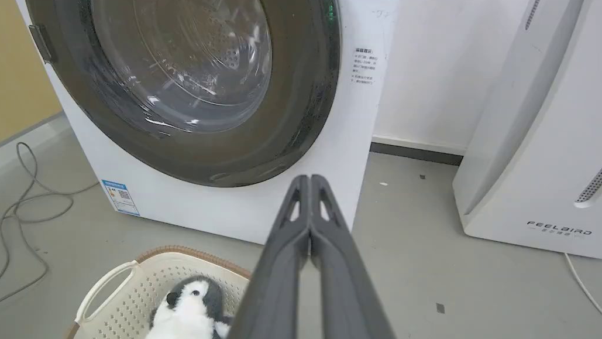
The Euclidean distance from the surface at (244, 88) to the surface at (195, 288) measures 35.5 cm.
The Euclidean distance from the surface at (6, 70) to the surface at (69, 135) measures 29.3 cm.
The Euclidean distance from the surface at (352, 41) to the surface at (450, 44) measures 56.6 cm.
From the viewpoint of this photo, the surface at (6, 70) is 88.8 cm away.
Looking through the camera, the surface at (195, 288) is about 50.3 cm away.
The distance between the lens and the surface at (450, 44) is 77.2 cm.
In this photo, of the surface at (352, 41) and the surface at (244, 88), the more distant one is the surface at (244, 88).
